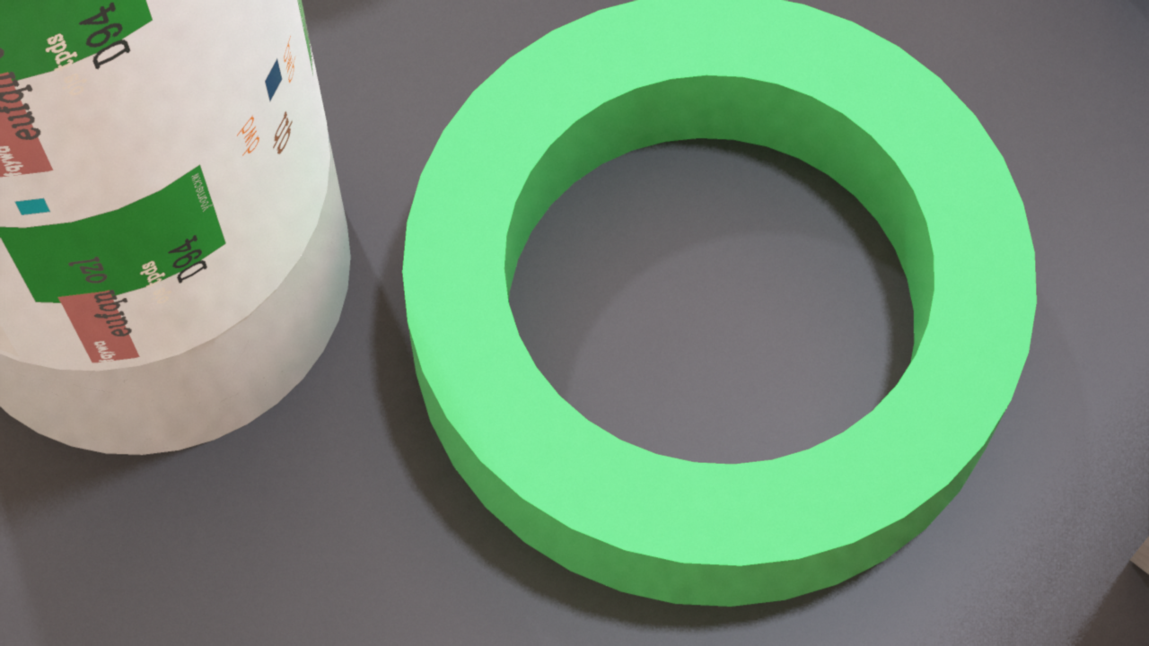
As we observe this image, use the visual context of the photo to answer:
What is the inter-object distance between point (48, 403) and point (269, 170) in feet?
0.231

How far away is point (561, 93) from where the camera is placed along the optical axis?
1.293 ft

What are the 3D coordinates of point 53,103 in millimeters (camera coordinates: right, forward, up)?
(-67, 278, 28)

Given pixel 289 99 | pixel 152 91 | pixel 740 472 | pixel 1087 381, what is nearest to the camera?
pixel 152 91

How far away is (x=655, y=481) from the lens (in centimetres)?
36.4

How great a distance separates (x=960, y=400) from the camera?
37.0cm

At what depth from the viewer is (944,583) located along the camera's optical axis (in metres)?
0.382

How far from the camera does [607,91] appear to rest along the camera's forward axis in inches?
15.52

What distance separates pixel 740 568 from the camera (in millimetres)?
359

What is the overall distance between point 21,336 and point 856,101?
154 mm

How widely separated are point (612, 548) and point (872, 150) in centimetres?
9.1

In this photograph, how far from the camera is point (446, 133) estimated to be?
1.281 ft

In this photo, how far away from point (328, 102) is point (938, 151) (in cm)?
11.9

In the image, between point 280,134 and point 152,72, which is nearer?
point 152,72

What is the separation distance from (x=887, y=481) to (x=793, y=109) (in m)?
0.077

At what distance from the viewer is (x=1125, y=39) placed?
1.401 ft

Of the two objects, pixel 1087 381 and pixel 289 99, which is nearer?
pixel 289 99

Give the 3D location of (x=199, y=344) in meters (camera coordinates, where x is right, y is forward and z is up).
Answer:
(-0.062, 0.356, -0.003)

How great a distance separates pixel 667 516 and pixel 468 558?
0.138 feet

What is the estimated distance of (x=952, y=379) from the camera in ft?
1.219

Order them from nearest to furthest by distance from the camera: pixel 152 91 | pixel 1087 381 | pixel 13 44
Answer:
pixel 13 44 → pixel 152 91 → pixel 1087 381

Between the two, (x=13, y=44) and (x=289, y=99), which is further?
(x=289, y=99)

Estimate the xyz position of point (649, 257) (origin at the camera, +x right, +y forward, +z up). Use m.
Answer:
(0.014, 0.407, 0.012)
